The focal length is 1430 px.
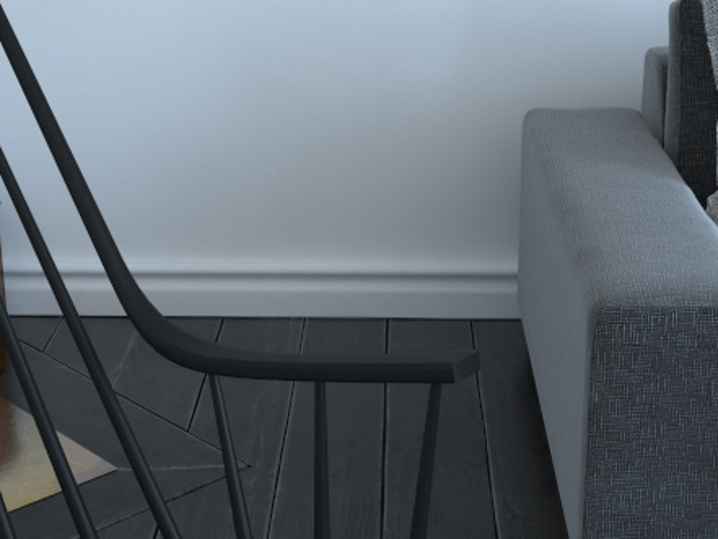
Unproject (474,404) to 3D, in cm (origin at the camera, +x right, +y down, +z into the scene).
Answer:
(21, 24, 263)

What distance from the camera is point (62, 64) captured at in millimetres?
2875

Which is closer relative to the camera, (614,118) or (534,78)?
(614,118)

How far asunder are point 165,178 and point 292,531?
3.25 ft

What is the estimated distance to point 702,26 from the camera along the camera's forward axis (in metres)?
2.45

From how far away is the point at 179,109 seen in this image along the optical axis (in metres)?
2.90

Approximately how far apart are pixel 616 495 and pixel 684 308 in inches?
10.5

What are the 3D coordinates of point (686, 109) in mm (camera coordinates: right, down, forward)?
(560, -275, 2478)

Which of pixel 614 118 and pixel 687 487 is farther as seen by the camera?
pixel 614 118

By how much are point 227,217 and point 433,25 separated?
1.92 feet

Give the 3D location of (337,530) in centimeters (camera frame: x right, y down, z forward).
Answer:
(-3, 40, 222)

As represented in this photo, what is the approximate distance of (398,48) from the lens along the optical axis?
9.34 feet

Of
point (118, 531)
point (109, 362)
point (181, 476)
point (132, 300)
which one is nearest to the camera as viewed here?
point (132, 300)

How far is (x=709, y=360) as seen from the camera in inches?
71.2

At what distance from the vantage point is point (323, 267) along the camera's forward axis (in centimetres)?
299

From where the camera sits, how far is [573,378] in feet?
6.41

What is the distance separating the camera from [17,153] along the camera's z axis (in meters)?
2.94

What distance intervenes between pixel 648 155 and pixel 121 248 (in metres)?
1.16

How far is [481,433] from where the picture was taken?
99.4 inches

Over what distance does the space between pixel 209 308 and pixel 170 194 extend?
0.26 meters

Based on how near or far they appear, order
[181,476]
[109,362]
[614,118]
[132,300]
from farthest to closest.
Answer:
[109,362]
[614,118]
[181,476]
[132,300]

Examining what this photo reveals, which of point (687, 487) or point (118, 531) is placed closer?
point (687, 487)

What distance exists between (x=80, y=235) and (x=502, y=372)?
930 mm
